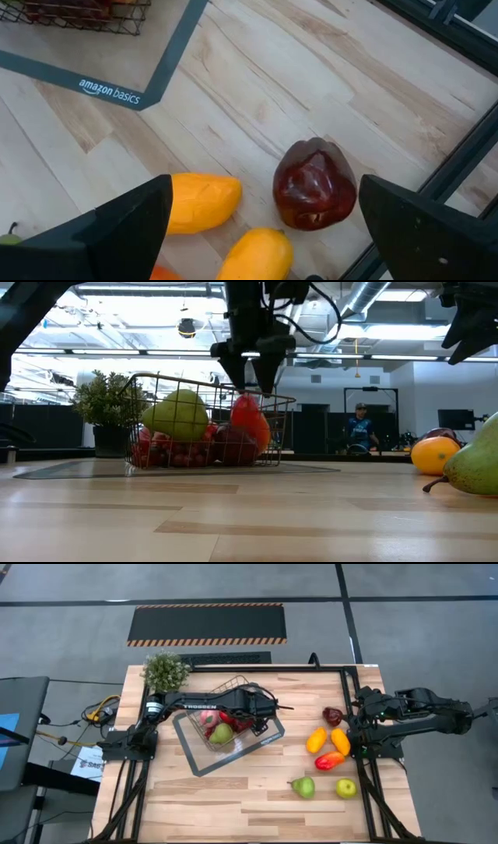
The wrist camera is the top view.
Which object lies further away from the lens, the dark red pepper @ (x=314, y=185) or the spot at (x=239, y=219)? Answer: The spot at (x=239, y=219) lies farther out.
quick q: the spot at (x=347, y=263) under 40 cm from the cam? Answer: yes
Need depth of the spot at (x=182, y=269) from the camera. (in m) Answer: Somewhere near 0.286 m.
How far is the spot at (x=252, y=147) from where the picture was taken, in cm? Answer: About 32.3 cm.
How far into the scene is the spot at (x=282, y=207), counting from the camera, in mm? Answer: It's roughly 255 mm from the lens.
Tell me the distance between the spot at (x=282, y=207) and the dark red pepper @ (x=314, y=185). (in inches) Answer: Around 1.4 in, point to point.
